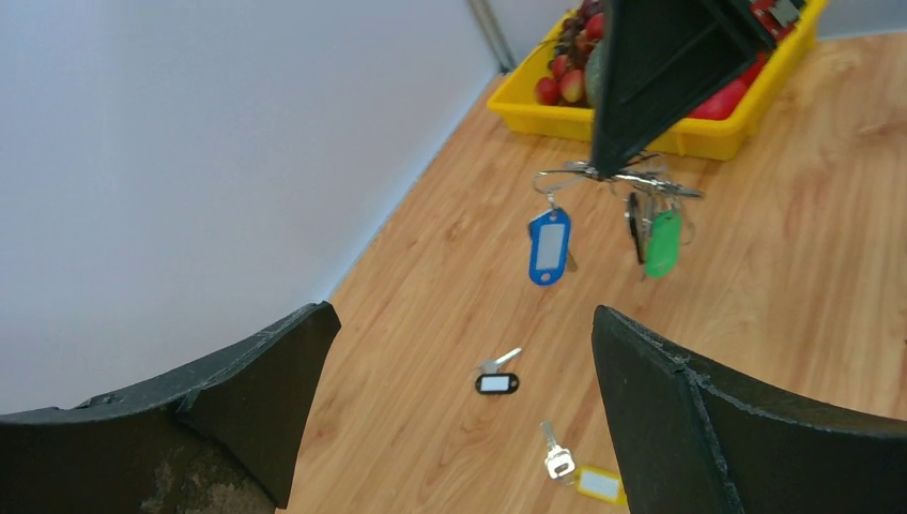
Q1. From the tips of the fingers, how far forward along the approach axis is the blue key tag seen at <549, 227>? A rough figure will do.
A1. 9 centimetres

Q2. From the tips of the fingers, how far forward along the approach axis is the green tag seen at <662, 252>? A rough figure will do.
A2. 9 centimetres

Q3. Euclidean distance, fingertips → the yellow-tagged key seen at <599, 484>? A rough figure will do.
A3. 30 centimetres

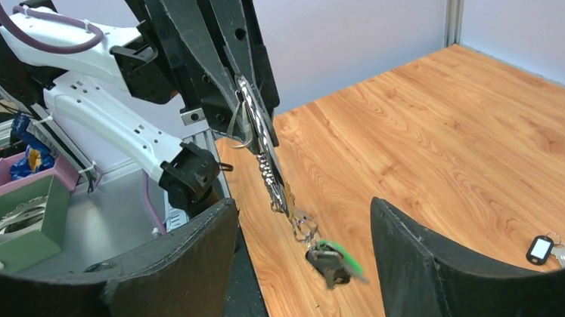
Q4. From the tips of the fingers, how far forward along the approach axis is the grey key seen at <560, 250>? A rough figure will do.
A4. 10 centimetres

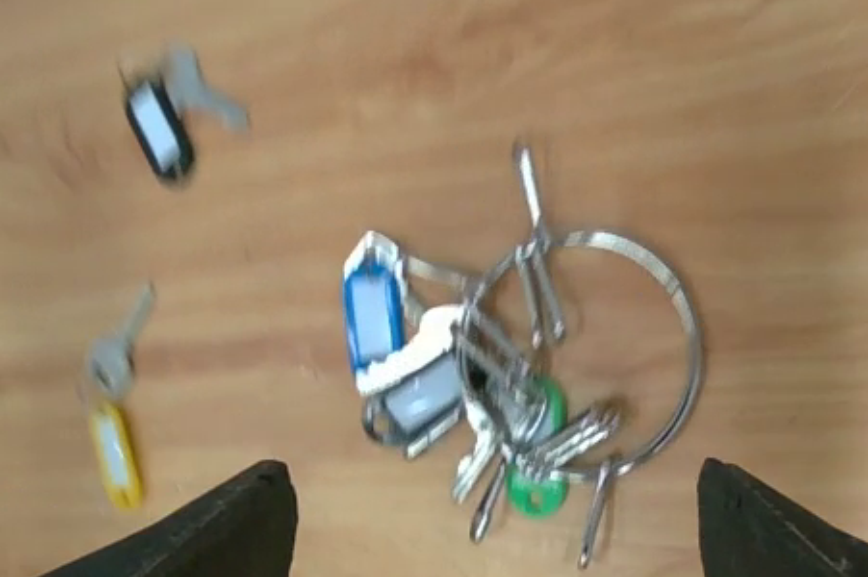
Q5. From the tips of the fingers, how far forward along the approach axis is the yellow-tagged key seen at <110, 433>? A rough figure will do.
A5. 13 centimetres

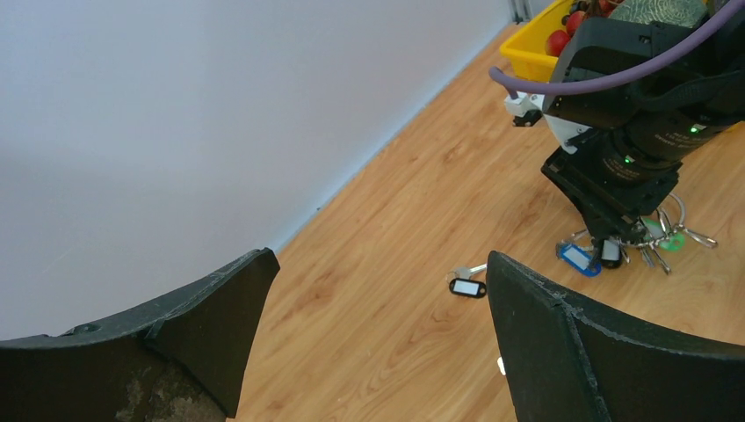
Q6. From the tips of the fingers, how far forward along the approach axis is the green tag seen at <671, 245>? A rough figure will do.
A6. 14 centimetres

